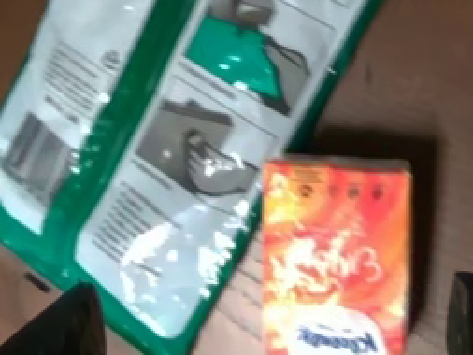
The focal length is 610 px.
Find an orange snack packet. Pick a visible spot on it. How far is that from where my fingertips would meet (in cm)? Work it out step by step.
Where the fingertips would meet: at (262, 332), depth ~ 9.5 cm
Orange snack packet: at (337, 202), depth ~ 21.2 cm
Forward = object depth - fingertip depth = 21.2 - 9.5 = 11.7 cm
Right of the fingertips ~ 2.6 cm
Down from the fingertips ~ -0.2 cm
Straight-line distance = sqrt(forward**2 + right**2 + down**2) = sqrt(11.7**2 + 2.6**2 + (-0.2)**2) = 12.0 cm
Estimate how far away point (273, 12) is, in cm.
23.4
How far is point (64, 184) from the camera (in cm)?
27.1
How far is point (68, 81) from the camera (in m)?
0.271
